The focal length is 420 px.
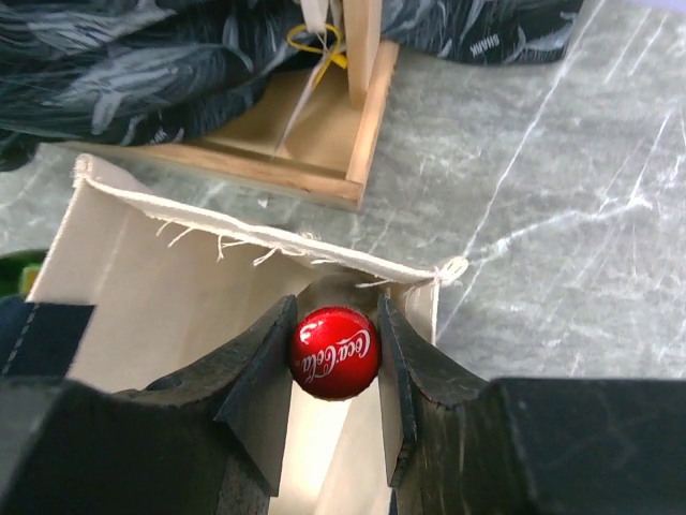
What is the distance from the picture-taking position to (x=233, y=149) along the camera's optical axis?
1.324 feet

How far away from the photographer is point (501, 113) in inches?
16.25

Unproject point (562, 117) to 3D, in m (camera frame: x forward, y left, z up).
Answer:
(0.411, -0.208, 0.135)

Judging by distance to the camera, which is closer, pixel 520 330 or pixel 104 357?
pixel 104 357

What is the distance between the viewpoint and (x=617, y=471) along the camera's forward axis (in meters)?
0.030

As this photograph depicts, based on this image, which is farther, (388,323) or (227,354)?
(388,323)

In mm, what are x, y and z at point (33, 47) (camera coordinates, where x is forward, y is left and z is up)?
(156, 119, 77)

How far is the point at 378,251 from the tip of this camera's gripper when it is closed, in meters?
0.260

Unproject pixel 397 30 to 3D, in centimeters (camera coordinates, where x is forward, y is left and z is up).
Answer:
(35.9, -4.0, 19.2)

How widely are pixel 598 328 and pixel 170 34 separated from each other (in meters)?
0.421

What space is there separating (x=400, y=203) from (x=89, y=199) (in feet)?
0.956

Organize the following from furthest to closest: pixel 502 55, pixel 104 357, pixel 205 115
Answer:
pixel 502 55 > pixel 205 115 > pixel 104 357

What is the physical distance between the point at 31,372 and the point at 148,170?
29.8cm

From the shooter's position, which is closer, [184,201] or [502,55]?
[502,55]

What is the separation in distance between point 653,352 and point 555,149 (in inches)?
8.41

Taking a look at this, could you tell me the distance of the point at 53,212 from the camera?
417 millimetres

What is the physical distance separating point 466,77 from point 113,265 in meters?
0.367

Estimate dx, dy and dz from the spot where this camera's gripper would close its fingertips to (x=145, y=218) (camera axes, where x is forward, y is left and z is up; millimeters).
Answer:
(43, 89, 35)

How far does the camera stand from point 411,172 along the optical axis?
0.411 metres

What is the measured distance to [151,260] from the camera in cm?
20.7

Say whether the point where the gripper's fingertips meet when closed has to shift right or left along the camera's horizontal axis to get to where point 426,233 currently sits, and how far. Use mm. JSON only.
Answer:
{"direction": "right", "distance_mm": 78}

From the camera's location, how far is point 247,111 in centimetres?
40.3

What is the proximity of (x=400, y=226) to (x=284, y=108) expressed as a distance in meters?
0.158

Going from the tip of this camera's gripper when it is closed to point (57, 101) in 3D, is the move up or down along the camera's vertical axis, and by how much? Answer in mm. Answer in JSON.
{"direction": "up", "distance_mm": 89}

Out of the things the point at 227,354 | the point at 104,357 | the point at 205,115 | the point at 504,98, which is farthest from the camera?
the point at 504,98

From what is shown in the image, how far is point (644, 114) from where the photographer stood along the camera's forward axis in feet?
1.344

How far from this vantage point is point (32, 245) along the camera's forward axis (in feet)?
1.362
